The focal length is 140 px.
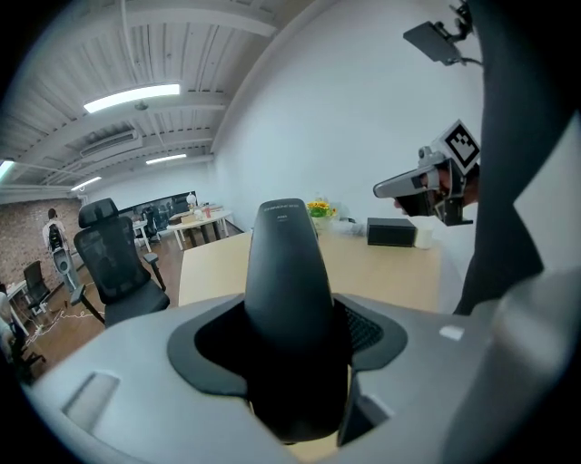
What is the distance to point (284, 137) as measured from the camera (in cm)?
117.5

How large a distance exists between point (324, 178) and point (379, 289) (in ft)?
2.81

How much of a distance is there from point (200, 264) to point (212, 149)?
477.4 cm

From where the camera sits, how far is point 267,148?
145.7cm

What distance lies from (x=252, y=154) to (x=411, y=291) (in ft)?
7.00

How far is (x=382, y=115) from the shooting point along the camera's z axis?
51.6 centimetres

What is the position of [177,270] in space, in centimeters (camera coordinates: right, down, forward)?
(-181.3, 65.4, 179.4)

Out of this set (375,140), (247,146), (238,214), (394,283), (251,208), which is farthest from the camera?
(238,214)

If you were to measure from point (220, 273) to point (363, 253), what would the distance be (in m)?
0.57

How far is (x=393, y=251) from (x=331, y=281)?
12.49 inches

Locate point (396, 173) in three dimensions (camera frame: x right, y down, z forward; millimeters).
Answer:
(551, -295, 579)

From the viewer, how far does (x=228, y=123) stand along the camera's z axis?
2324 millimetres

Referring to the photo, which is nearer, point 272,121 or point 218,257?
point 218,257

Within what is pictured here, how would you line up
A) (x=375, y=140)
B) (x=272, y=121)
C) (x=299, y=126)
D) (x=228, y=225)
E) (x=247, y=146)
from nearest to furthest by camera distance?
(x=375, y=140) < (x=299, y=126) < (x=272, y=121) < (x=247, y=146) < (x=228, y=225)

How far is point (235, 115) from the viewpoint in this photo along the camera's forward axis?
76.39 inches

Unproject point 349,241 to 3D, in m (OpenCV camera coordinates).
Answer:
(0.282, 0.055, 0.627)

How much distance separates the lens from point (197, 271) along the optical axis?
1.644 feet

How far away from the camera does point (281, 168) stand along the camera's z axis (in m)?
1.35

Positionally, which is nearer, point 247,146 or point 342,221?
point 342,221

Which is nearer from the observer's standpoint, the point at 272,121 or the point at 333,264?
the point at 333,264

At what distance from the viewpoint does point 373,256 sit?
1.547ft

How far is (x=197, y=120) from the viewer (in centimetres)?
237.3

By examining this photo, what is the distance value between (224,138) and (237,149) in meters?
1.04
